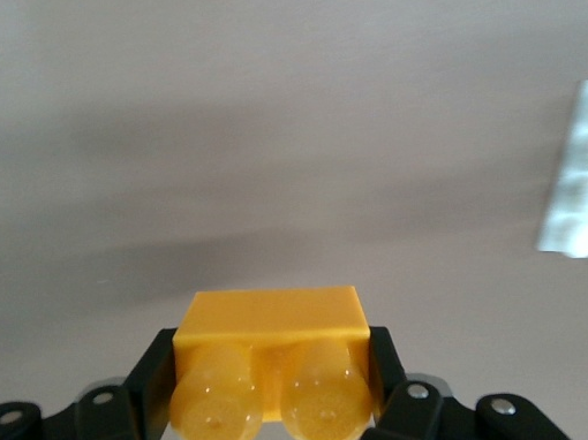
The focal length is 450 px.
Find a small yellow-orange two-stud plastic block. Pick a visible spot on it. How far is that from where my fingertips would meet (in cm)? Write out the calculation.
Where the fingertips would meet: pixel (275, 346), depth ~ 16.4 cm
Small yellow-orange two-stud plastic block: pixel (262, 356), depth ~ 13.9 cm
Forward = object depth - fingertip depth = 13.9 - 16.4 = -2.5 cm
Right of the fingertips ~ -0.2 cm
Down from the fingertips ~ -0.6 cm
Total distance = sqrt(forward**2 + right**2 + down**2) = sqrt((-2.5)**2 + (-0.2)**2 + (-0.6)**2) = 2.6 cm
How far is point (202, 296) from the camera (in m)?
0.170
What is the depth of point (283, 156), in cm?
29.3
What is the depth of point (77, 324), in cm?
30.4
